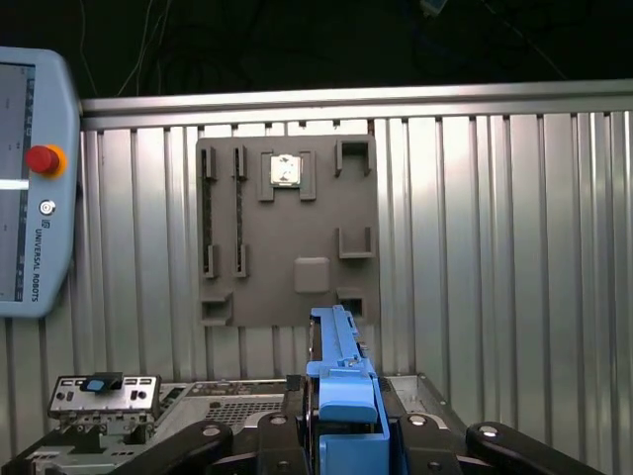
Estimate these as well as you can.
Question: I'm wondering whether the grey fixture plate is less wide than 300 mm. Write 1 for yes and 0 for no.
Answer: 1

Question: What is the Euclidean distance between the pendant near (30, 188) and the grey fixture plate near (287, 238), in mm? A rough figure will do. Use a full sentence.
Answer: The actual distance between the pendant and the grey fixture plate is close to 285 mm.

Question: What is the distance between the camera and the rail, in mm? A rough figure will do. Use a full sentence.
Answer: The distance from the camera to the rail is 173 mm.

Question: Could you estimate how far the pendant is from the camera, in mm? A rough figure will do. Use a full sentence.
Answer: Relative to the camera, the pendant sits at a depth of 422 mm.

